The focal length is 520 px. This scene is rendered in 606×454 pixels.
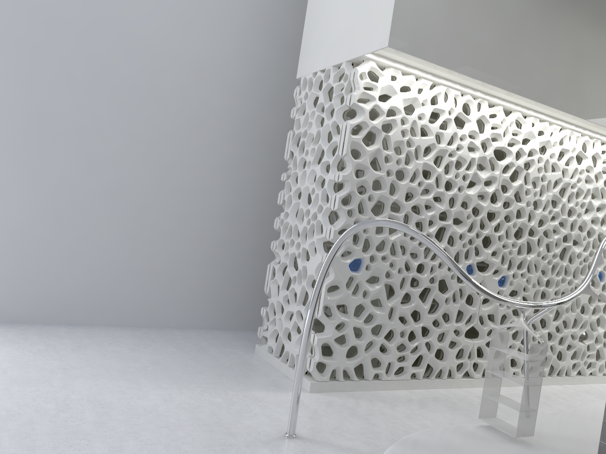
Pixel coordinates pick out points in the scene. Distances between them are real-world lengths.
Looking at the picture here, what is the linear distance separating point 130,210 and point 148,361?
1916 millimetres

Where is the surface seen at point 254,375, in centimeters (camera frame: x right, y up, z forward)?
(-47, -144, 509)

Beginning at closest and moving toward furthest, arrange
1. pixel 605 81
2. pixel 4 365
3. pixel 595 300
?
pixel 4 365
pixel 605 81
pixel 595 300

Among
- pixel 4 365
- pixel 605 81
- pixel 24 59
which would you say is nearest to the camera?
pixel 4 365

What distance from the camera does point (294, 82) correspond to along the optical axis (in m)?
6.98

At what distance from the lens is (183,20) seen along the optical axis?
20.4ft

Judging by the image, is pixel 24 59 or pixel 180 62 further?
pixel 180 62

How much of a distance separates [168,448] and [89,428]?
57 cm

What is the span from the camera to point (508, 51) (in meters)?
5.10

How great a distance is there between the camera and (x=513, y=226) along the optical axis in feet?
19.7

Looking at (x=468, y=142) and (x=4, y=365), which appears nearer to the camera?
(x=4, y=365)

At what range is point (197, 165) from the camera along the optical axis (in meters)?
6.44

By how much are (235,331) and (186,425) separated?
309cm

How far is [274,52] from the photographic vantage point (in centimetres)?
681

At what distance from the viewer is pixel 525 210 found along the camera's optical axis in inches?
236

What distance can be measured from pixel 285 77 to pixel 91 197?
289 cm

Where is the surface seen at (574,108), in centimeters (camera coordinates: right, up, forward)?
(292, 128, 564)

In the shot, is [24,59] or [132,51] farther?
[132,51]

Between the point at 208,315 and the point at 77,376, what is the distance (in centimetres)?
243

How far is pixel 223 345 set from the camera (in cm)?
602

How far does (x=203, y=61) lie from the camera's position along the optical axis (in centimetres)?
637

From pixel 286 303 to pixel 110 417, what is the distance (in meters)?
2.22

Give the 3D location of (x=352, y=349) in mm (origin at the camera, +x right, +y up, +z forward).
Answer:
(553, -1375, 5878)
